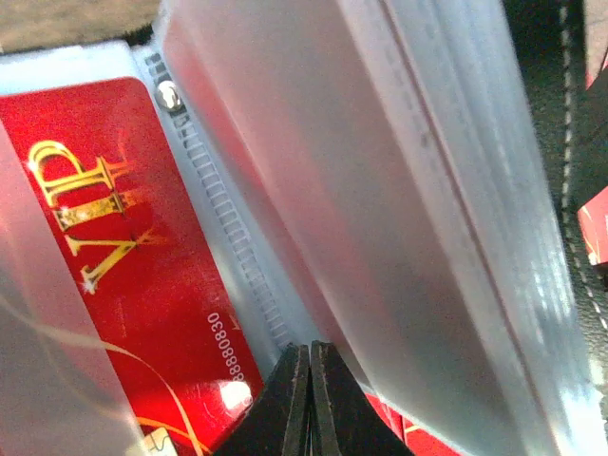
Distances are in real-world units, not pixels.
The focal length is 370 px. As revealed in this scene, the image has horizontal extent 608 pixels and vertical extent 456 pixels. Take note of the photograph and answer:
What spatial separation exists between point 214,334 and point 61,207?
0.042 meters

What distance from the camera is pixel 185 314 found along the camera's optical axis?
0.083 metres

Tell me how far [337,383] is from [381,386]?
33 mm

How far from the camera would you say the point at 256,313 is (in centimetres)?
9.1

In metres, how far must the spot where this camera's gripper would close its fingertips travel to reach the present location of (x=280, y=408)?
0.034

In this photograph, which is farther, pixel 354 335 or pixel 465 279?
pixel 354 335

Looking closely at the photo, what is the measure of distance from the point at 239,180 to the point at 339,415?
0.054 meters

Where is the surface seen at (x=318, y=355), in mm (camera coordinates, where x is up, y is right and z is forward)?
(-28, 2, 84)

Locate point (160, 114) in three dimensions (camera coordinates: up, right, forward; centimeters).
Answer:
(2.7, -3.4, 8.4)

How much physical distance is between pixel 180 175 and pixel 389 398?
7.8cm

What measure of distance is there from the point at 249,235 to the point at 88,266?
0.035m

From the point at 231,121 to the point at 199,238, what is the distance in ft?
0.090

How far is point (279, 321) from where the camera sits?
0.308ft

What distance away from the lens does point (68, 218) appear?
7.5cm

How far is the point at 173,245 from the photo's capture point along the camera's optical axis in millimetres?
83

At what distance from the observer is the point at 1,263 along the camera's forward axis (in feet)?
0.229

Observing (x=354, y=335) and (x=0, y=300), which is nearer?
(x=0, y=300)

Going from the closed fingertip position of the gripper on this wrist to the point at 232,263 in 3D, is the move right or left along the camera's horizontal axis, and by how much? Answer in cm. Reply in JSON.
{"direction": "left", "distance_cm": 1.9}

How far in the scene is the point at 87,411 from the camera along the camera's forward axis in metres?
0.075

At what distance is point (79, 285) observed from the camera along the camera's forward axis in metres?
0.075

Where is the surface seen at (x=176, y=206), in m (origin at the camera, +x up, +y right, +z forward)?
(0.006, -0.030, 0.083)

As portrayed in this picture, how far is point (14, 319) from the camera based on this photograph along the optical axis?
7.1cm

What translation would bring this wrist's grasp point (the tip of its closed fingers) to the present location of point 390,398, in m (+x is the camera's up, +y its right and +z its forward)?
(-0.010, 0.021, 0.003)
